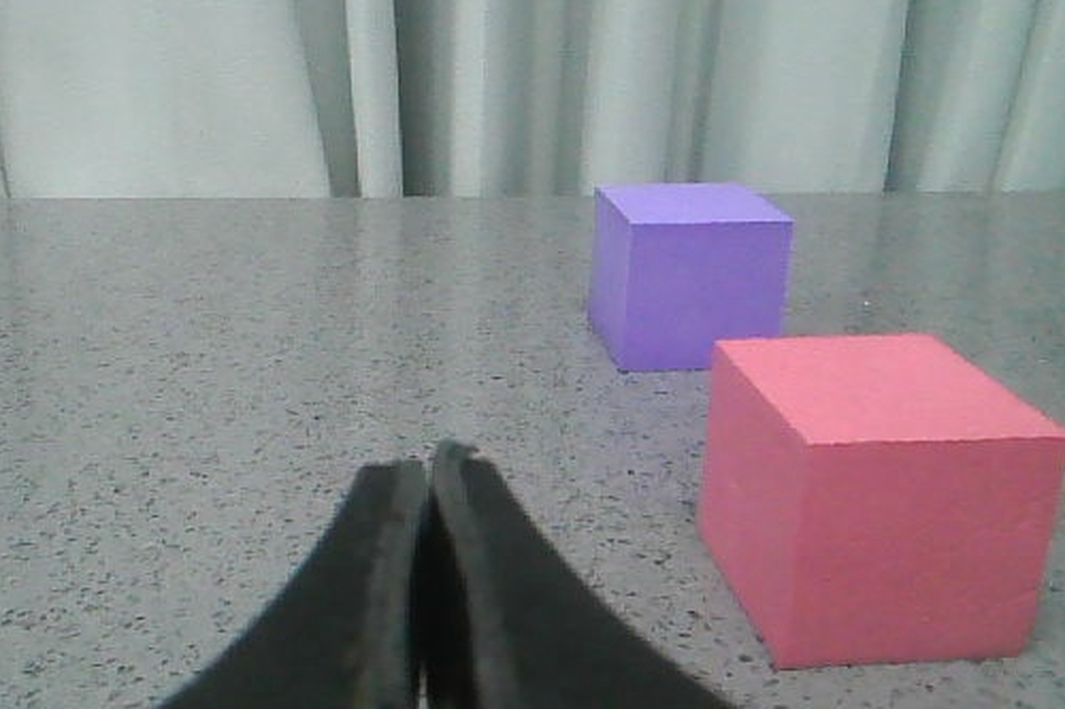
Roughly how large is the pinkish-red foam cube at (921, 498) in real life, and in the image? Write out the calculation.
Physical size ≈ 8.5 cm
Edge pixels: (701, 504), (1056, 495)
Apparent size = √((1056 - 701)² + (504 - 495)²) = 355 px
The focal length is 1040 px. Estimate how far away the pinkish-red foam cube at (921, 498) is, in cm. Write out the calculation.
Distance from the camera = focal length · physical size / apparent size = 1040 · 8.5 / 355 = 24.9 cm
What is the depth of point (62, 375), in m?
0.400
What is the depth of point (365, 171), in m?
0.662
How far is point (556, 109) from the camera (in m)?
0.686
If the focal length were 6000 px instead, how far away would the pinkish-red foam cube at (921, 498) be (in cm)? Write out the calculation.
Distance from the camera = focal length · physical size / apparent size = 6000 · 8.5 / 355 = 143.7 cm
